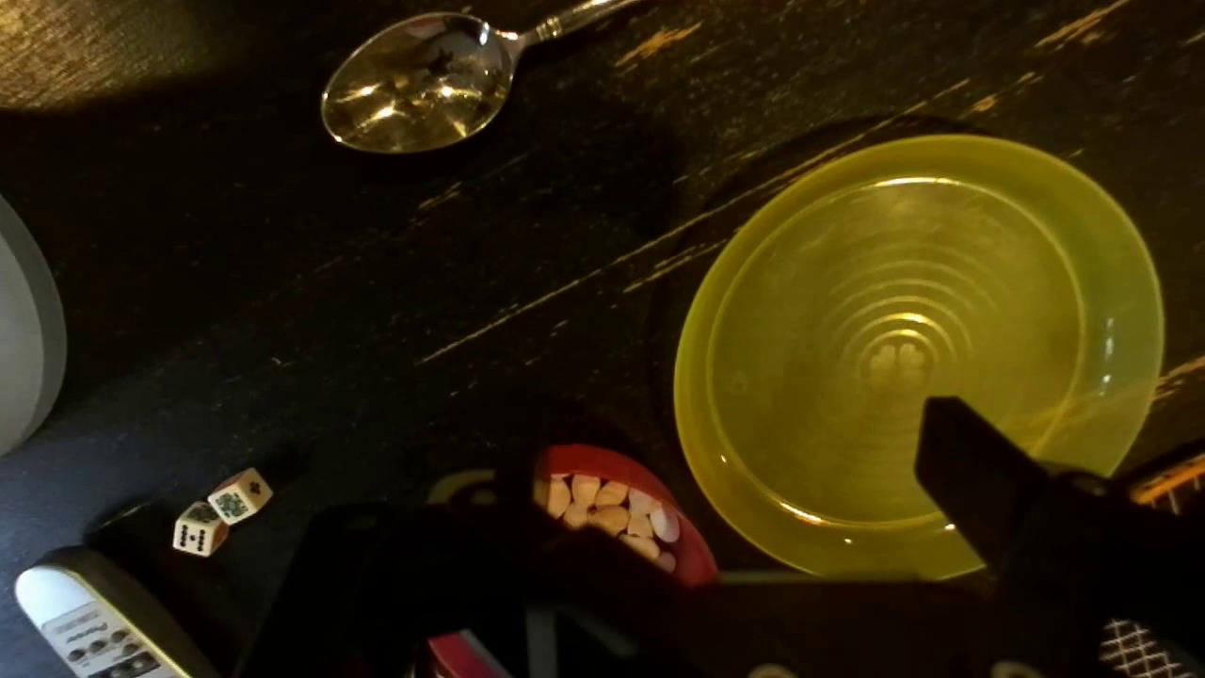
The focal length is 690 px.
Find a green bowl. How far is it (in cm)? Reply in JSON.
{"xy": [800, 311], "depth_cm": 27.5}
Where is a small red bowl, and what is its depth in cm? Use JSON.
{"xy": [691, 555], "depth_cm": 28.5}
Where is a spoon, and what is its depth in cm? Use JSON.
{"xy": [414, 85], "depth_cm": 24.1}
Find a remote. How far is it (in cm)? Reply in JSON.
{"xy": [103, 626], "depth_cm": 30.3}
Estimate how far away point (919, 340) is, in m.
0.279
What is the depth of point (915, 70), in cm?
24.7
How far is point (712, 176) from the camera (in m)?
0.260
